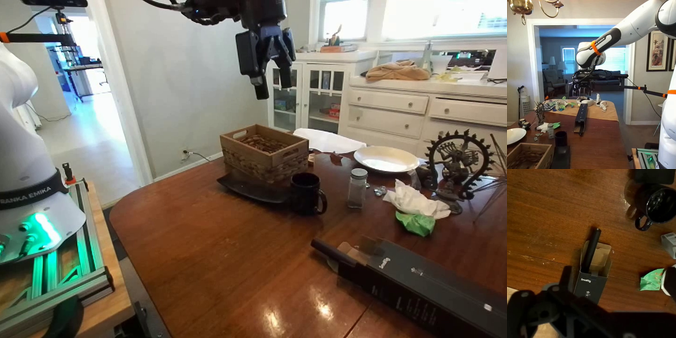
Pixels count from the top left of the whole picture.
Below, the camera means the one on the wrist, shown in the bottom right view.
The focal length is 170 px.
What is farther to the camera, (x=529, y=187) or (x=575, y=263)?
(x=575, y=263)

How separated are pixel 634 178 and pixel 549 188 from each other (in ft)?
0.722

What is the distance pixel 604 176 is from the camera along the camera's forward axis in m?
0.451

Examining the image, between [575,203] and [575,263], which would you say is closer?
[575,203]

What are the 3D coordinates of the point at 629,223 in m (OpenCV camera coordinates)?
(0.111, -0.089, 0.518)

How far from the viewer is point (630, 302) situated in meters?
0.676

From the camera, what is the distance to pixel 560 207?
19.00 inches

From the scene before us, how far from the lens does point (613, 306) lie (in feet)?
2.241

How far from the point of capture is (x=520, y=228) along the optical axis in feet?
1.660

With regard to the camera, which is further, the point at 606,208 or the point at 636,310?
the point at 636,310

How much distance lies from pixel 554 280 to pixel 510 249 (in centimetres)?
17.9

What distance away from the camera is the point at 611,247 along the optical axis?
1.821 feet

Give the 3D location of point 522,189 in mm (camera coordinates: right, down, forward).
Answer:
(-185, -171, 453)

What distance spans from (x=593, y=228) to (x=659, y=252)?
23.4 cm

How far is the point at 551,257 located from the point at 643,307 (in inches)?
16.26

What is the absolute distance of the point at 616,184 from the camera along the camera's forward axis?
46.2 centimetres

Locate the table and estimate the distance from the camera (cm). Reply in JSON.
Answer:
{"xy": [527, 215], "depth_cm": 48.8}

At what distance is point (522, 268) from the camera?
1.880 ft
